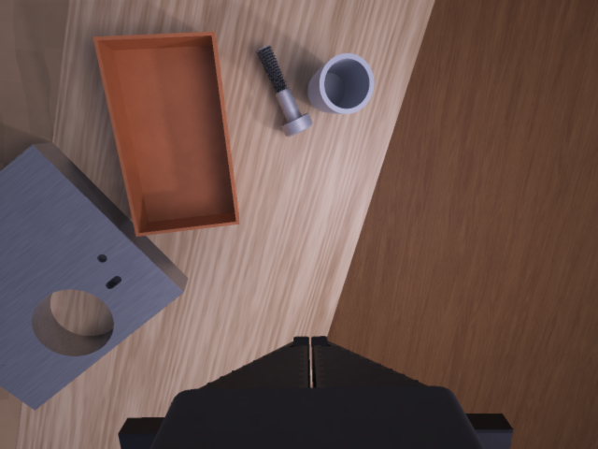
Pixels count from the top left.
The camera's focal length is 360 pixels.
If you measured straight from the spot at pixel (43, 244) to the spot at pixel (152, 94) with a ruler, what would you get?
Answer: Around 11 cm
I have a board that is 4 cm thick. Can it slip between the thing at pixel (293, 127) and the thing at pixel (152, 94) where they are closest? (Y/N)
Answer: N
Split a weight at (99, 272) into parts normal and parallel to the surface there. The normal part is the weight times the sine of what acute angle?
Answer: Around 90°
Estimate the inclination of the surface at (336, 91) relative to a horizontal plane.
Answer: Around 0°
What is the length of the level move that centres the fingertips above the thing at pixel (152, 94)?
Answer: Around 9 cm
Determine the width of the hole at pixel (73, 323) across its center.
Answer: Around 5 cm
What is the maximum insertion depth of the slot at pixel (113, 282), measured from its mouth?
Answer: Around 1 cm
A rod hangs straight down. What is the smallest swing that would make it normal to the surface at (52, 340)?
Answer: Around 90°
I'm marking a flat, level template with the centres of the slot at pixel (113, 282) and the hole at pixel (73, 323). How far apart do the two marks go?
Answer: Around 4 cm
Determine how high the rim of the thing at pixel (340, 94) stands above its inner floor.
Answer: Around 4 cm
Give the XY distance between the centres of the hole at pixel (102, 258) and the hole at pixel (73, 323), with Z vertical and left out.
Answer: Around 5 cm
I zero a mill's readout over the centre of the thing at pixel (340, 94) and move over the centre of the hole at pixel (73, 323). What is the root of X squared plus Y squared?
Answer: Around 21 cm
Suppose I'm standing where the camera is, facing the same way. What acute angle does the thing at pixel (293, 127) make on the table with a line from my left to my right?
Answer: Around 65°
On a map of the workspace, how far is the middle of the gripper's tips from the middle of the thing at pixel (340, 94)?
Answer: Around 11 cm
